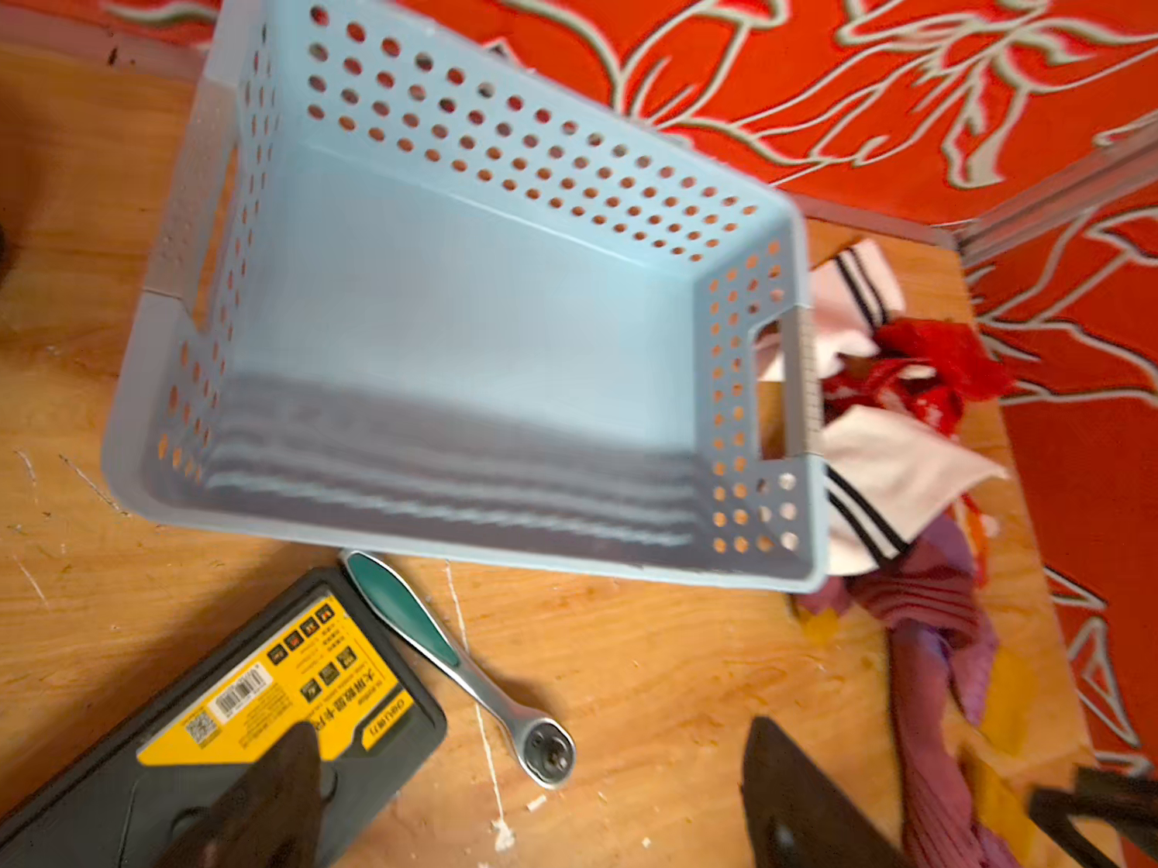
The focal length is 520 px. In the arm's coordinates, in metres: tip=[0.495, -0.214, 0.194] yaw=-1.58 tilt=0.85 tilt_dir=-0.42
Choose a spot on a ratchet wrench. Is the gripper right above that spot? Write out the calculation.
Ratchet wrench: pixel (468, 668)
Where the gripper would land: (390, 671)
Gap right in the picture ≈ 0.040 m
Gap up in the picture ≈ -0.002 m
Picture right, in the arm's axes = (cos(yaw), sin(yaw)) = (cos(-1.58), sin(-1.58)) = (-0.009, -1.000)
Picture up, in the arm's axes = (-sin(yaw), cos(yaw)) = (1.000, -0.009)
Move = gap right × picture right + gap up × picture up = 0.040 × (-0.009, -1.000) + (-0.002) × (1.000, -0.009) = (-0.002, -0.040) m
Goal = tip + move = (0.495, -0.214) + (-0.002, -0.040) = (0.493, -0.254) m
Distance to move = √((-0.002)² + (-0.040)²) = 0.040 m
Lined up (within 0.02 m)? 0.040 ≥ 0.02, so no
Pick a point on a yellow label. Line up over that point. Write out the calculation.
Yellow label: pixel (260, 724)
Where the gripper would land: (390, 671)
Gap right in the picture ≈ -0.047 m
Gap up in the picture ≈ -0.015 m
Picture right, in the arm's axes = (cos(yaw), sin(yaw)) = (cos(-1.58), sin(-1.58)) = (-0.009, -1.000)
Picture up, in the arm's axes = (-sin(yaw), cos(yaw)) = (1.000, -0.009)
Move = gap right × picture right + gap up × picture up = -0.047 × (-0.009, -1.000) + (-0.015) × (1.000, -0.009) = (-0.015, 0.047) m
Goal = tip + move = (0.495, -0.214) + (-0.015, 0.047) = (0.480, -0.167) m
Distance to move = √((-0.015)² + 0.047²) = 0.049 m
Lined up before moving (within 0.02 m)? 0.049 ≥ 0.02, so no
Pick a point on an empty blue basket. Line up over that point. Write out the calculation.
Empty blue basket: pixel (468, 324)
Where the gripper would land: (390, 671)
Gap right in the picture ≈ 0.033 m
Gap up in the picture ≈ 0.167 m
Picture right, in the arm's axes = (cos(yaw), sin(yaw)) = (cos(-1.58), sin(-1.58)) = (-0.009, -1.000)
Picture up, in the arm's axes = (-sin(yaw), cos(yaw)) = (1.000, -0.009)
Move = gap right × picture right + gap up × picture up = 0.033 × (-0.009, -1.000) + 0.167 × (1.000, -0.009) = (0.167, -0.035) m
Goal = tip + move = (0.495, -0.214) + (0.167, -0.035) = (0.662, -0.249) m
Distance to move = √(0.167² + (-0.035)²) = 0.171 m
Lined up before moving (within 0.02 m)? 0.171 ≥ 0.02, so no
